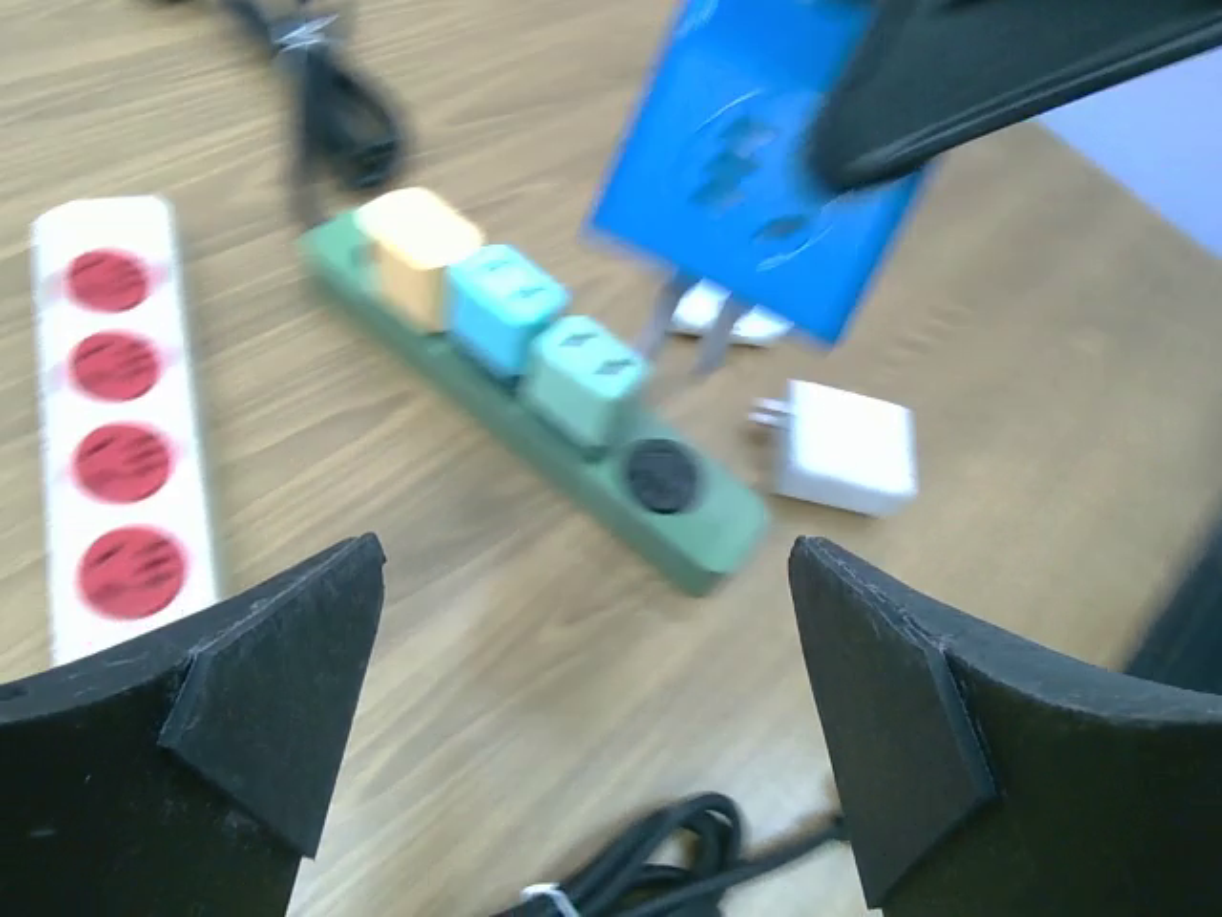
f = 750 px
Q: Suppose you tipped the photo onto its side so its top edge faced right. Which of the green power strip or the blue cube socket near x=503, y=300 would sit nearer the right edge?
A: the blue cube socket
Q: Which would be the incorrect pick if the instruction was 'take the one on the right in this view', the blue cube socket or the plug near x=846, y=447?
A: the blue cube socket
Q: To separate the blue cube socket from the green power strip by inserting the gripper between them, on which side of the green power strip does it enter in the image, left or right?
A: left
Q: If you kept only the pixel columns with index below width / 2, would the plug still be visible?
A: no
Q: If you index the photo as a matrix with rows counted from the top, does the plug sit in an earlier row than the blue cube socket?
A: no
